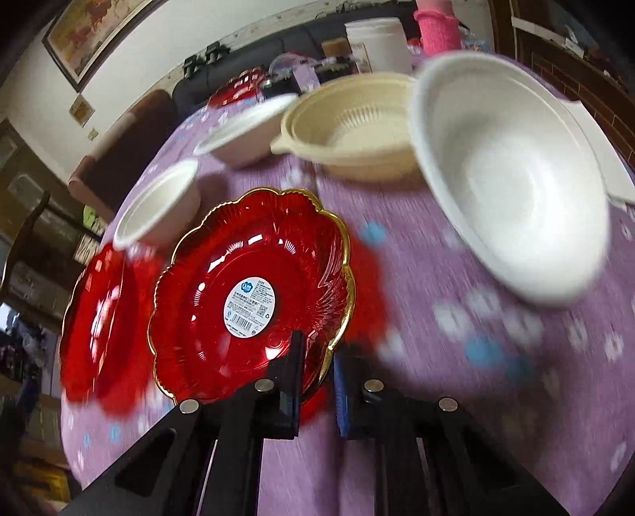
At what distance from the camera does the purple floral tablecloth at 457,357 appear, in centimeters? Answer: Approximately 10.9 centimeters.
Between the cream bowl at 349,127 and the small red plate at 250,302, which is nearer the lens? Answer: The small red plate.
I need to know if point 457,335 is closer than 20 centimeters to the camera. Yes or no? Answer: Yes.
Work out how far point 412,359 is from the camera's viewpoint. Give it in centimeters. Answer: Approximately 11.8 centimeters.
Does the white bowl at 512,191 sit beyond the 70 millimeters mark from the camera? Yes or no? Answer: Yes.
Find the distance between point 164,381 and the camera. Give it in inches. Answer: Approximately 5.0 inches.
